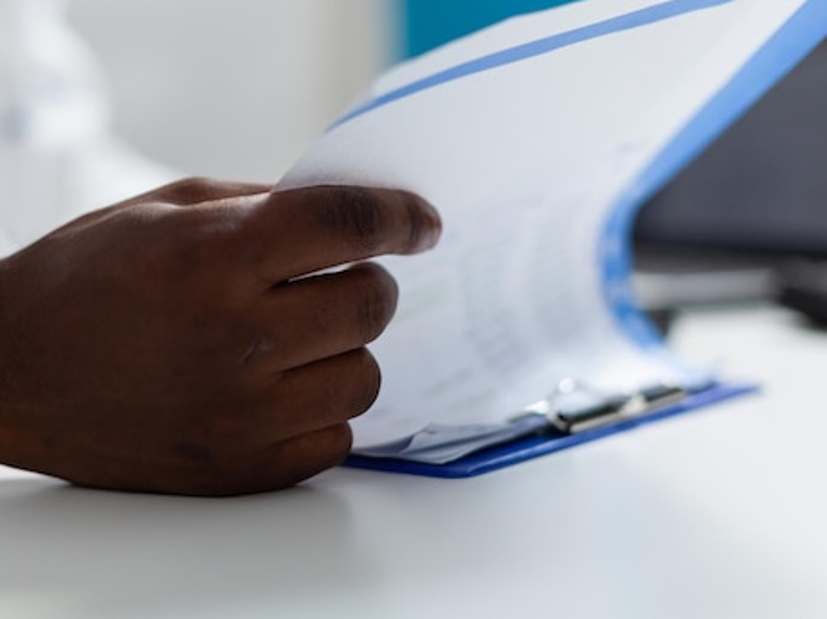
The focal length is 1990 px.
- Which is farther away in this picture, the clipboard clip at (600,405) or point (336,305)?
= clipboard clip at (600,405)
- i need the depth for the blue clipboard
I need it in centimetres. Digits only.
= 65
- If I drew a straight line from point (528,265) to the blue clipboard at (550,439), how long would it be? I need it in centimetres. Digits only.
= 7
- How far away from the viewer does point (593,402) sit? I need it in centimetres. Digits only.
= 68
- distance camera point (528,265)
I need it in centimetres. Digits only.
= 69
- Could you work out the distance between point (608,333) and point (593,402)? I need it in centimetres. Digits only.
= 6
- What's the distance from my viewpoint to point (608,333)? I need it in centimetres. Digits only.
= 73
